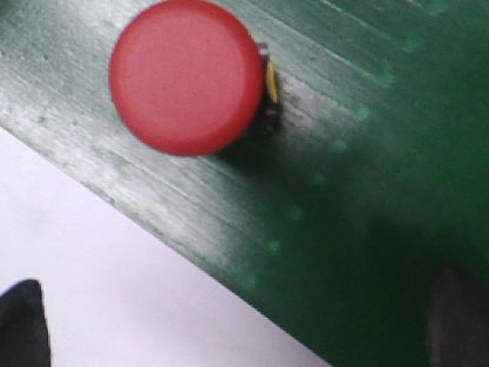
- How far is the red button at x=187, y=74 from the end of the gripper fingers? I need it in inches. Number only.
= 2.0
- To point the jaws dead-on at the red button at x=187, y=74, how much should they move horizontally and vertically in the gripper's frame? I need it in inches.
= left: 0.5; up: 1.8
